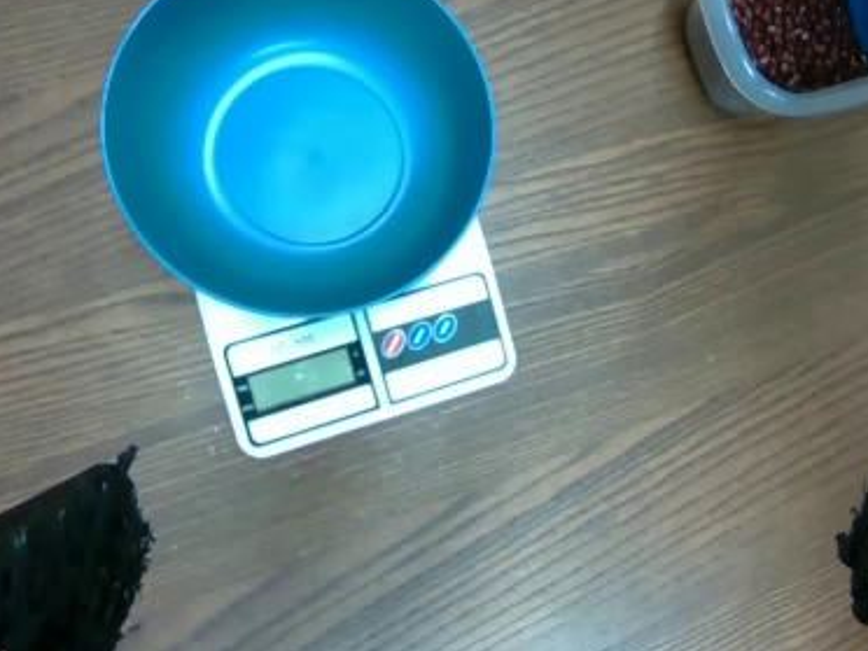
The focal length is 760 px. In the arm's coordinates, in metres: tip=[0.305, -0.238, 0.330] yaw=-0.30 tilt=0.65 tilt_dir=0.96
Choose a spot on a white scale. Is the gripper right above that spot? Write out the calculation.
White scale: pixel (360, 355)
Where the gripper would land: (375, 393)
Error right in the picture ≈ -0.008 m
Error up in the picture ≈ 0.019 m
Picture right, in the arm's axes = (cos(yaw), sin(yaw)) = (cos(-0.30), sin(-0.30)) = (0.955, -0.296)
Picture up, in the arm's axes = (-sin(yaw), cos(yaw)) = (0.296, 0.955)
Move = error right × picture right + error up × picture up = -0.008 × (0.955, -0.296) + 0.019 × (0.296, 0.955) = (-0.002, 0.021) m
Target = tip + move = (0.305, -0.238) + (-0.002, 0.021) = (0.303, -0.217) m
Length of the move = √((-0.002)² + 0.021²) = 0.021 m
Lined up (within 0.02 m)? 0.021 ≥ 0.02, so no
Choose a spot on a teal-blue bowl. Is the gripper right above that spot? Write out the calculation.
Teal-blue bowl: pixel (297, 124)
Where the gripper would land: (375, 393)
Error right in the picture ≈ -0.046 m
Error up in the picture ≈ 0.139 m
Picture right, in the arm's axes = (cos(yaw), sin(yaw)) = (cos(-0.30), sin(-0.30)) = (0.955, -0.296)
Picture up, in the arm's axes = (-sin(yaw), cos(yaw)) = (0.296, 0.955)
Move = error right × picture right + error up × picture up = -0.046 × (0.955, -0.296) + 0.139 × (0.296, 0.955) = (-0.003, 0.146) m
Target = tip + move = (0.305, -0.238) + (-0.003, 0.146) = (0.302, -0.092) m
Length of the move = √((-0.003)² + 0.146²) = 0.146 m
Lined up (within 0.02 m)? 0.146 ≥ 0.02, so no
